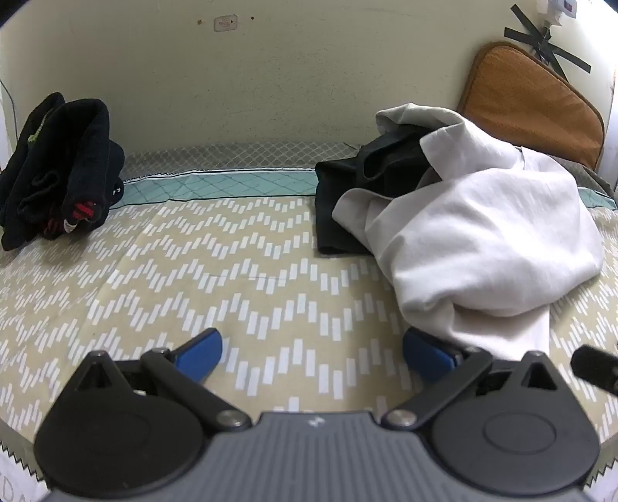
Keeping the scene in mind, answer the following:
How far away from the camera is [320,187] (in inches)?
10.20

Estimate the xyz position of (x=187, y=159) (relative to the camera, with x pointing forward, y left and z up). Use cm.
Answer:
(35.2, 17.9, 14.4)

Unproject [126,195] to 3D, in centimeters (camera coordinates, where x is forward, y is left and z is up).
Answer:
(30.2, 24.4, 8.7)

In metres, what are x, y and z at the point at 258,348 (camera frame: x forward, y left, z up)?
(0.145, 0.031, -0.045)

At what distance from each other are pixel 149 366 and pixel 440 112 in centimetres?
19.2

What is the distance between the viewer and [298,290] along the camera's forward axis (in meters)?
0.180

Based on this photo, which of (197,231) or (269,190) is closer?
(197,231)

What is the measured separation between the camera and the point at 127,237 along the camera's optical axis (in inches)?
8.98

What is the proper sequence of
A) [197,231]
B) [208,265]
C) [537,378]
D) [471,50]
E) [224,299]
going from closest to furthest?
[537,378] → [224,299] → [208,265] → [197,231] → [471,50]

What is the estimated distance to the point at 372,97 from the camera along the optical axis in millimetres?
331

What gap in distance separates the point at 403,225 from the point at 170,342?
0.147m

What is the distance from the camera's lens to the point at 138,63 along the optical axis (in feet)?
0.886

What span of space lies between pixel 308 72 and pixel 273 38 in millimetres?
67

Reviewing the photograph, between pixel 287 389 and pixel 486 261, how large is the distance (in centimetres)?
10.8

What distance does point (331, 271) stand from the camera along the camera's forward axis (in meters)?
0.193

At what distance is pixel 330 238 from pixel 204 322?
10.8 cm

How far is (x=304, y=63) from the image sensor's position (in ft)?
0.986

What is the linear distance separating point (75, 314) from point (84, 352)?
40 mm

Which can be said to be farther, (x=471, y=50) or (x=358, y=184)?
(x=471, y=50)

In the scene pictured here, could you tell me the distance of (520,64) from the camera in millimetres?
260

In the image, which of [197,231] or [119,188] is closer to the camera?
[197,231]

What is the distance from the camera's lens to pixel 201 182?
0.315m

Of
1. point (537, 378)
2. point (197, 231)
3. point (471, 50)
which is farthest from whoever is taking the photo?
point (471, 50)
